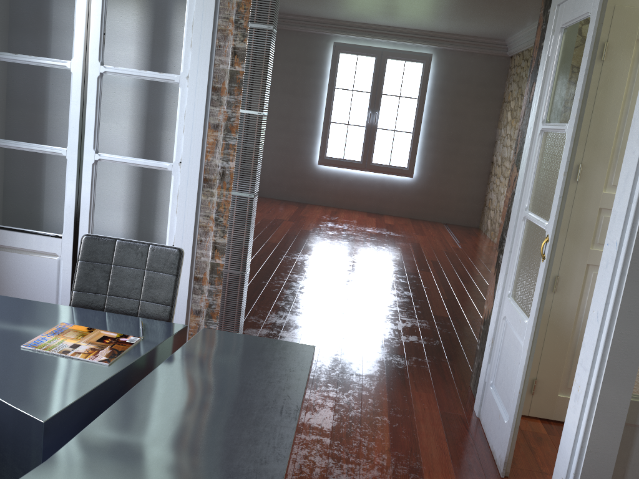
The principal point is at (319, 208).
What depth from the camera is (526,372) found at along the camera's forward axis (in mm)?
2448

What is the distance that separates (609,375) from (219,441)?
122 centimetres

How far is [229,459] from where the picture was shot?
136 cm

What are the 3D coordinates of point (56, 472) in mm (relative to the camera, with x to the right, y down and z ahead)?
(-589, 591, 1238)

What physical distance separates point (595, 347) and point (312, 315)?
2.66 metres

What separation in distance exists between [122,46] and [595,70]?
2490mm

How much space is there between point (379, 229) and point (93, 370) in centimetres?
642

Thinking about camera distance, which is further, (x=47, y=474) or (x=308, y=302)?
(x=308, y=302)

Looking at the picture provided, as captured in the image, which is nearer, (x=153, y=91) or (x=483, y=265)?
(x=153, y=91)

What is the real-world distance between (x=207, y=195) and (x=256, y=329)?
1.42m

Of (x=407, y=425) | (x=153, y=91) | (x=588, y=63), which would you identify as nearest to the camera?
(x=588, y=63)

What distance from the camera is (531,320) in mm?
2421

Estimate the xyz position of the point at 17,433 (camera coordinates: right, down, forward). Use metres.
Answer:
(-0.80, 0.60, 1.46)

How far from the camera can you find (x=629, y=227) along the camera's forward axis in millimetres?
1679

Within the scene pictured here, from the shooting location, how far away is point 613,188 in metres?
2.87

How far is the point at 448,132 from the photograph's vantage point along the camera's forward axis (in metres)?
9.00

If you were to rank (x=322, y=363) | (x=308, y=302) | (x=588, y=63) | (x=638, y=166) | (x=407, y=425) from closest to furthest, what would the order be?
(x=638, y=166) < (x=588, y=63) < (x=407, y=425) < (x=322, y=363) < (x=308, y=302)

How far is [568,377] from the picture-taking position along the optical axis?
120 inches

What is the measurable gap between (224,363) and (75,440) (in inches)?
22.5

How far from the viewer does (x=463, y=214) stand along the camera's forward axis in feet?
30.1

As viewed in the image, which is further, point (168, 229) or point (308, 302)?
point (308, 302)

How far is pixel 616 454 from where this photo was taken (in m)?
1.79

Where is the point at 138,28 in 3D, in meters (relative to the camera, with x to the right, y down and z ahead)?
(-0.99, -0.98, 3.00)
